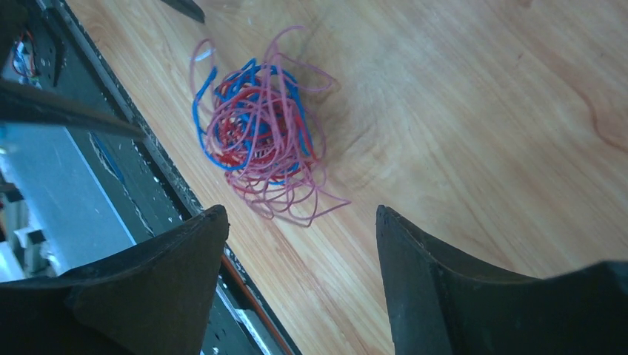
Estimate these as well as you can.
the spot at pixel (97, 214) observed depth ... 445 mm
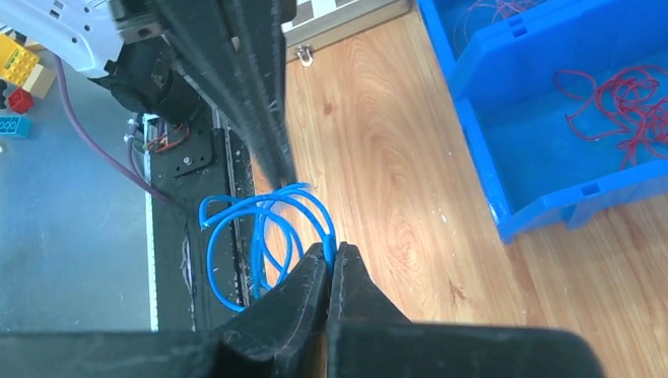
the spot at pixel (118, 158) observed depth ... 650 mm
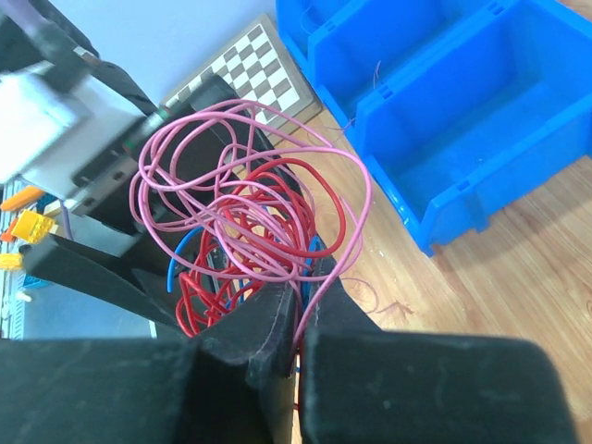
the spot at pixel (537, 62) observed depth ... 429 mm
